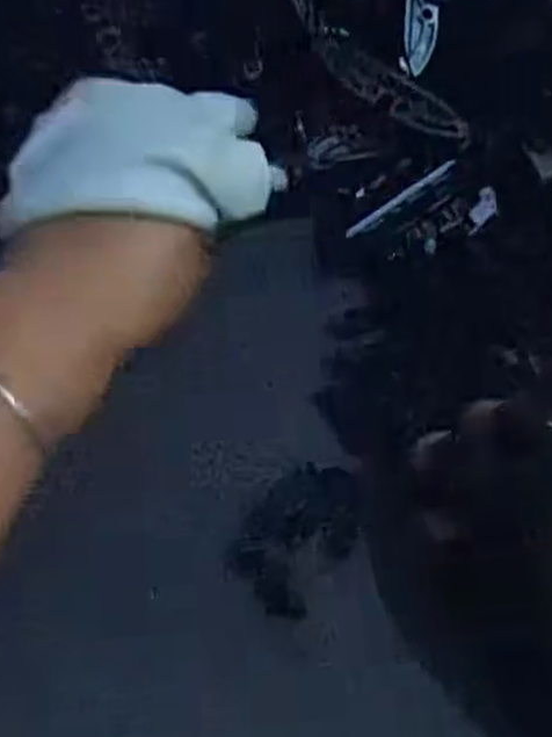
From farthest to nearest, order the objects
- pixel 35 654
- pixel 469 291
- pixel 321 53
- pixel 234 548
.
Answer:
pixel 321 53 > pixel 469 291 > pixel 234 548 > pixel 35 654

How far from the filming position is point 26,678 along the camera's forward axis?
0.963ft

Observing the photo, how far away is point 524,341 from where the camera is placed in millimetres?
361

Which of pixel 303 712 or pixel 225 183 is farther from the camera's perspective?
pixel 225 183

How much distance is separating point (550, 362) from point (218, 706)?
7.21 inches

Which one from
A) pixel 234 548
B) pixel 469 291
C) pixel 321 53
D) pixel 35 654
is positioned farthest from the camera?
pixel 321 53

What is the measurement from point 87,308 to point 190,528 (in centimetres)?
9.2

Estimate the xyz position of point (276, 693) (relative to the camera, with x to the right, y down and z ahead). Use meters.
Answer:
(0.000, 0.117, 0.313)

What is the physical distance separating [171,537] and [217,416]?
0.057 metres

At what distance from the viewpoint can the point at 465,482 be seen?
0.333m

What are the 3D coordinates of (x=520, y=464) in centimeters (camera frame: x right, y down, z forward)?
(9.1, 3.6, 32.6)

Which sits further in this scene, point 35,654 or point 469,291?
point 469,291

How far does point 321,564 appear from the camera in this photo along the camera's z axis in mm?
335

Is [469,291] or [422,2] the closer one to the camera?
[469,291]

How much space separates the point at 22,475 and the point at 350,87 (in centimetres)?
23.1

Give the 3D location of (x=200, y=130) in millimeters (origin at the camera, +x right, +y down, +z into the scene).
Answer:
(-29, -91, 359)

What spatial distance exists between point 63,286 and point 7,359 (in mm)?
35

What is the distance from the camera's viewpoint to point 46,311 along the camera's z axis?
31.7cm

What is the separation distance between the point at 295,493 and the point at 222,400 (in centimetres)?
5.3

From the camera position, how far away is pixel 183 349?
1.282 ft

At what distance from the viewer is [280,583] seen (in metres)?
0.334

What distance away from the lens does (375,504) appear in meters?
0.342

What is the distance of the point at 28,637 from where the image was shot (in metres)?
0.300
